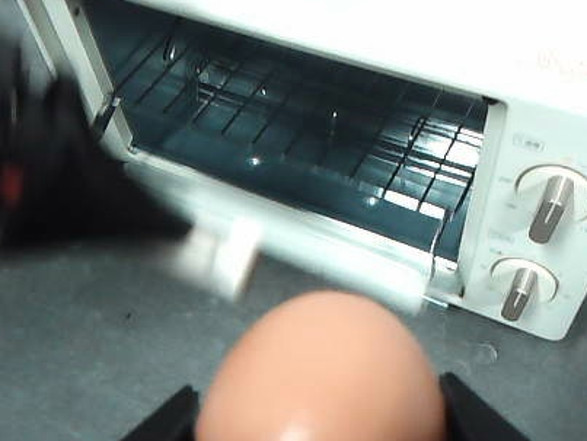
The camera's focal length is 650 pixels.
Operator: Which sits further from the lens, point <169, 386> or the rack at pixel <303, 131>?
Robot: rack at pixel <303, 131>
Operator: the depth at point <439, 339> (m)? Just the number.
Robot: 0.432
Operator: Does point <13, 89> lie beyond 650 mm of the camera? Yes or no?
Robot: no
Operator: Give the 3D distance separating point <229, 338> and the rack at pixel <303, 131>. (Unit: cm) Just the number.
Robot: 17.9
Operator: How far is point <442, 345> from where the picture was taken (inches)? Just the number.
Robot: 16.9
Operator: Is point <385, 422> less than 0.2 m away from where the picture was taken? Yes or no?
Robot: yes
